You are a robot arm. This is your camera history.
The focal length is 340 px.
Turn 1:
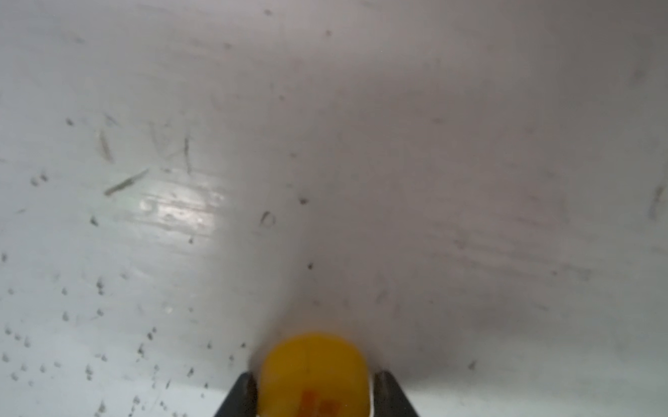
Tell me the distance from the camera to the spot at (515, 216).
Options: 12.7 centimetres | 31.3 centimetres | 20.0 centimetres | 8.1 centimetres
8.1 centimetres
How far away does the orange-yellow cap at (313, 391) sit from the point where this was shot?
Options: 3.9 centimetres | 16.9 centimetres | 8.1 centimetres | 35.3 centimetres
8.1 centimetres
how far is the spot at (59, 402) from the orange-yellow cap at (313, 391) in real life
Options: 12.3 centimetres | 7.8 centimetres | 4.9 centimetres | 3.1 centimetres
7.8 centimetres
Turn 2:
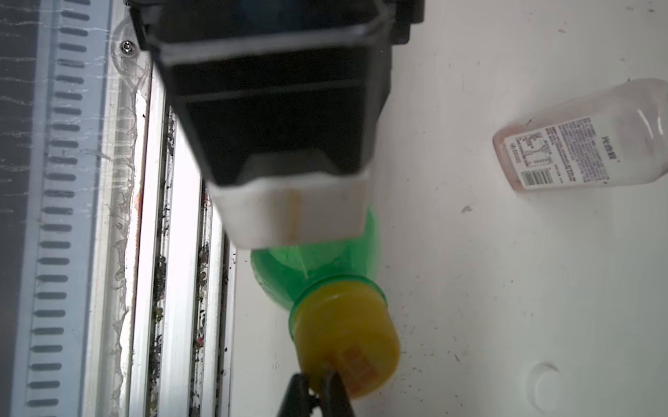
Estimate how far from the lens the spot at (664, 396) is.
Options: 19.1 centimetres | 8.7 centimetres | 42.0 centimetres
42.0 centimetres
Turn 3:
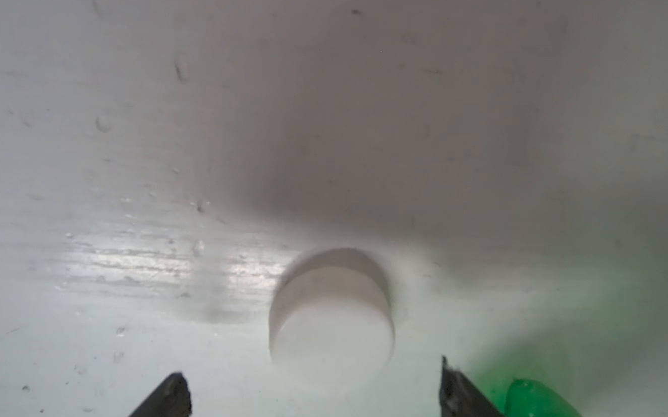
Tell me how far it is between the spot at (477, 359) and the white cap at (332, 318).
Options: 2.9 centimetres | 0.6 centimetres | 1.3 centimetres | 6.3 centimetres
6.3 centimetres
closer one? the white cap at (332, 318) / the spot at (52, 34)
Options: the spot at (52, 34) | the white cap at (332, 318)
the spot at (52, 34)
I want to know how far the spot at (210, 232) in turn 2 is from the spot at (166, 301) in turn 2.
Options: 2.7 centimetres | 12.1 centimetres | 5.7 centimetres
5.7 centimetres
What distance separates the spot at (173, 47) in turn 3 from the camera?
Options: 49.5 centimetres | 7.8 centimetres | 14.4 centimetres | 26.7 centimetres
7.8 centimetres
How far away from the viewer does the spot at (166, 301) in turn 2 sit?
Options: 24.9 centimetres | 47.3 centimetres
24.9 centimetres
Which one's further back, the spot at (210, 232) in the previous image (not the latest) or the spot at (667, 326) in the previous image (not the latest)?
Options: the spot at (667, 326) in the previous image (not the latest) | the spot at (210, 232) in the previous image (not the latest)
the spot at (667, 326) in the previous image (not the latest)
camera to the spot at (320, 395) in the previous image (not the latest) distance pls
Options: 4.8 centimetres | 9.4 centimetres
9.4 centimetres
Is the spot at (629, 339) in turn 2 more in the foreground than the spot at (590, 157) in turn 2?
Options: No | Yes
No
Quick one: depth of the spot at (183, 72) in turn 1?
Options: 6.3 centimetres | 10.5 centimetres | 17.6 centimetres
6.3 centimetres
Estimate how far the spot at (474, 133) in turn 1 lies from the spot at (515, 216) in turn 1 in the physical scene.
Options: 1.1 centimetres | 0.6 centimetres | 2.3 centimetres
2.3 centimetres
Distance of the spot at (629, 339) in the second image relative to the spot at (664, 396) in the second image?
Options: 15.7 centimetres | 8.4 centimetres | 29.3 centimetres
8.4 centimetres
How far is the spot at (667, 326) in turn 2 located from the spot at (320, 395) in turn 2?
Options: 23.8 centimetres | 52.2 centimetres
52.2 centimetres
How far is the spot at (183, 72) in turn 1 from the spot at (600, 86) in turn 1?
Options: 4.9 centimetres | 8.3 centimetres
8.3 centimetres
